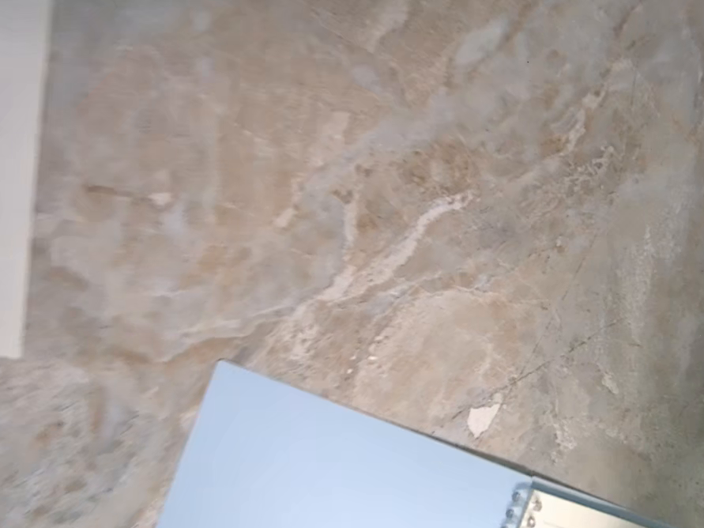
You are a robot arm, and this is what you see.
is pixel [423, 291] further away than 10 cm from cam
Yes
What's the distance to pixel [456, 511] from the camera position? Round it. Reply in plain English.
The depth of pixel [456, 511] is 27 cm.
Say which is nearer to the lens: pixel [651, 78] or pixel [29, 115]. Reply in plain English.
Comparing how far pixel [651, 78] and pixel [29, 115] are from the camera, the nearer is pixel [29, 115].
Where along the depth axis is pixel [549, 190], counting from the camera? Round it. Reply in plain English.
From where the picture was taken, pixel [549, 190] is about 29 cm away.
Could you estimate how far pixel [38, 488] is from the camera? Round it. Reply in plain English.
The z-distance from the camera to pixel [38, 488] is 23 cm.
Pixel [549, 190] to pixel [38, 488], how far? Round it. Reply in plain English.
A string stretched from pixel [549, 190] to pixel [38, 488] would measure 28 cm.
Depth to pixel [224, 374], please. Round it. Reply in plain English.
Relative to the camera, pixel [224, 374] sits at a depth of 25 cm.
